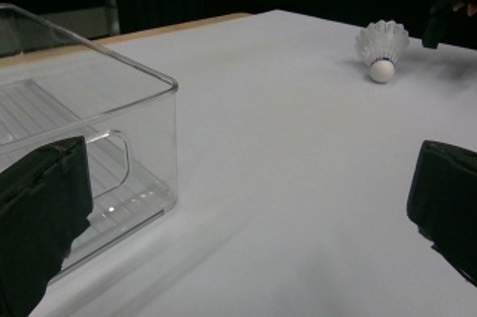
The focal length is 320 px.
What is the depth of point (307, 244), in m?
0.180
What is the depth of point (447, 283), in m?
0.164
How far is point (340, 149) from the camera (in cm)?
26.3
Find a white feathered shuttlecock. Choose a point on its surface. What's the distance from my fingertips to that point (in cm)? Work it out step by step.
Where the fingertips would meet: at (246, 160), depth: about 11.4 cm
White feathered shuttlecock: at (382, 40), depth: about 39.4 cm
Ahead = object depth - fingertip depth = 39.4 - 11.4 = 28.0 cm
Right of the fingertips: about 19.0 cm
Down from the fingertips: about -12.8 cm
Straight-line distance = sqrt(ahead^2 + right^2 + down^2) = sqrt(28.0^2 + 19.0^2 + (-12.8)^2) = 36.2 cm
